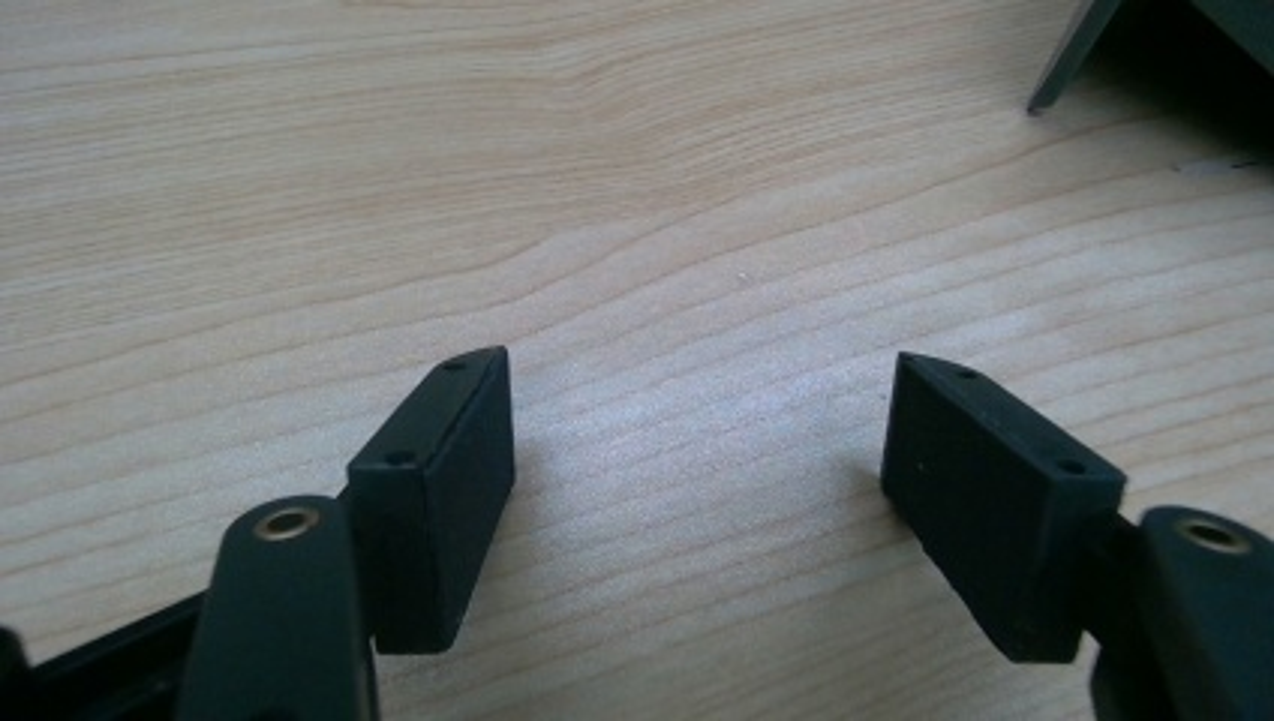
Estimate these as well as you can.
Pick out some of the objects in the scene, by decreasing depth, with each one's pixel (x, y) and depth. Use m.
black plastic part: [999, 497]; 0.080 m
black plastic part: [425, 500]; 0.075 m
black plastic part: [1206, 584]; 0.060 m
black plastic part: [280, 635]; 0.058 m

